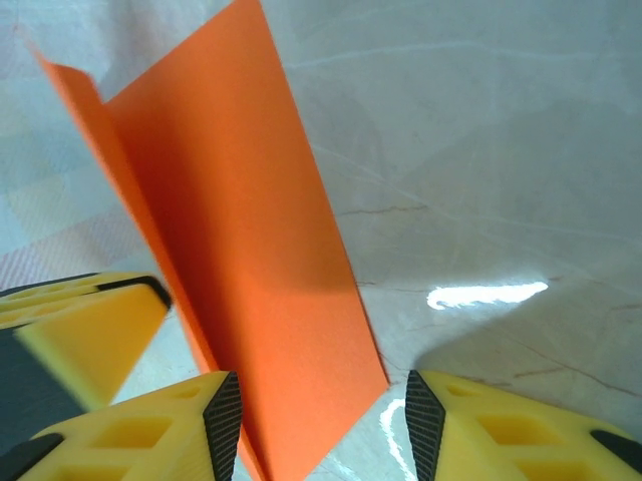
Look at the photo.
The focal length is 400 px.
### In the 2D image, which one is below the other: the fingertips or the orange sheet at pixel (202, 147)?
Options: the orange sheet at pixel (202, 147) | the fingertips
the fingertips

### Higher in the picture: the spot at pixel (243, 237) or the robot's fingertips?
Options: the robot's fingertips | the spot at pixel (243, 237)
the spot at pixel (243, 237)

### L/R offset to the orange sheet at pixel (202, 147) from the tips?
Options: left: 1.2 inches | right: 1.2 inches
left: 1.2 inches

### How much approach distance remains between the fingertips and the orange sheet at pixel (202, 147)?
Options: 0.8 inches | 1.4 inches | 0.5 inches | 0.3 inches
1.4 inches

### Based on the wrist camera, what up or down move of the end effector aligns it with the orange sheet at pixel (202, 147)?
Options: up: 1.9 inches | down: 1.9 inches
up: 1.9 inches

